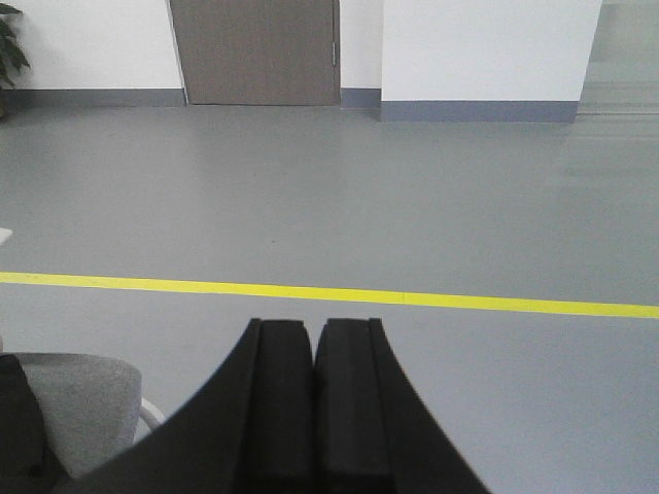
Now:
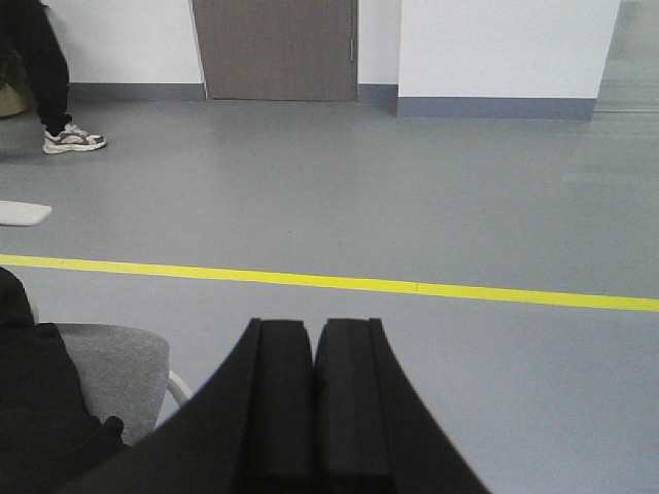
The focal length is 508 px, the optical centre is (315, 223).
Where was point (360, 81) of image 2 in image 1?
[343, 85]
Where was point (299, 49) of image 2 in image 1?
[280, 54]
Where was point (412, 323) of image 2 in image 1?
[399, 335]
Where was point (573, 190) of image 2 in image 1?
[557, 194]
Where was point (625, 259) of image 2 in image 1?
[612, 265]
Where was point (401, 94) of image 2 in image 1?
[384, 98]
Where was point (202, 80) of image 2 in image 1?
[182, 85]
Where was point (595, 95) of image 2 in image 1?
[578, 97]
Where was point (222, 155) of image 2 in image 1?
[203, 163]
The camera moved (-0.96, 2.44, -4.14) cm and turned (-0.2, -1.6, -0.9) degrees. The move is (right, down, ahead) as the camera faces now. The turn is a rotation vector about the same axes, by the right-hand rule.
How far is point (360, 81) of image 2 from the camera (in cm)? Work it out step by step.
In image 1: (343, 85)
Lens distortion: small
Corrected for the turn = (343, 85) rotated by (0.2, 1.6, 0.9) degrees = (359, 83)
Parallax in y = 83 - 81 = 2 px, too small to triangulate
Depth by eye ≈ 295.9 cm
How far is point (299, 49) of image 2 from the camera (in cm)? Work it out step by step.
In image 1: (280, 54)
Lens distortion: small
Corrected for the turn = (280, 54) rotated by (0.2, 1.6, 0.9) degrees = (297, 52)
Parallax in y = 52 - 49 = 3 px, too small to triangulate
Depth by eye ≈ 294.5 cm
